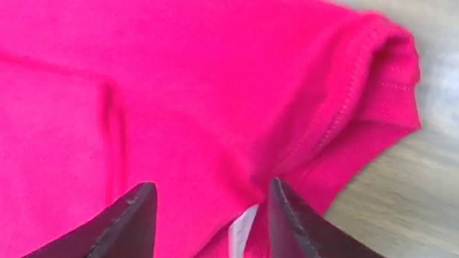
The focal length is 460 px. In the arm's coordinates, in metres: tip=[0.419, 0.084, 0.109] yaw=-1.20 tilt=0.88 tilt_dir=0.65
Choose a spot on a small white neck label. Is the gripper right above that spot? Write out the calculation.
Small white neck label: at (239, 232)
Spot straight below the gripper: (259, 169)
Offset right in the image ~ -0.012 m
Offset up in the image ~ -0.032 m
Image right, in the arm's axes = (cos(yaw), sin(yaw)) = (cos(-1.20), sin(-1.20)) = (0.362, -0.932)
Image up, in the arm's axes = (-sin(yaw), cos(yaw)) = (0.932, 0.362)
Move = offset right * image right + offset up * image up = -0.012 * (0.362, -0.932) + (-0.032) * (0.932, 0.362) = (-0.034, 0.000) m
Goal = tip + move = (0.419, 0.084) + (-0.034, 0.000) = (0.385, 0.084) m
Distance to move = sqrt((-0.034)**2 + 0.000**2) = 0.034 m
Lined up (within 0.02 m)? 0.034 >= 0.02, so no
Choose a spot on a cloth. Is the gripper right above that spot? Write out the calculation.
Cloth: at (52, 62)
Spot straight below the gripper: (259, 169)
Offset right in the image ~ -0.114 m
Offset up in the image ~ 0.054 m
Image right, in the arm's axes = (cos(yaw), sin(yaw)) = (cos(-1.20), sin(-1.20)) = (0.362, -0.932)
Image up, in the arm's axes = (-sin(yaw), cos(yaw)) = (0.932, 0.362)
Move = offset right * image right + offset up * image up = -0.114 * (0.362, -0.932) + 0.054 * (0.932, 0.362) = (0.009, 0.126) m
Goal = tip + move = (0.419, 0.084) + (0.009, 0.126) = (0.428, 0.210) m
Distance to move = sqrt(0.009**2 + 0.126**2) = 0.126 m
Lined up (within 0.02 m)? 0.126 >= 0.02, so no
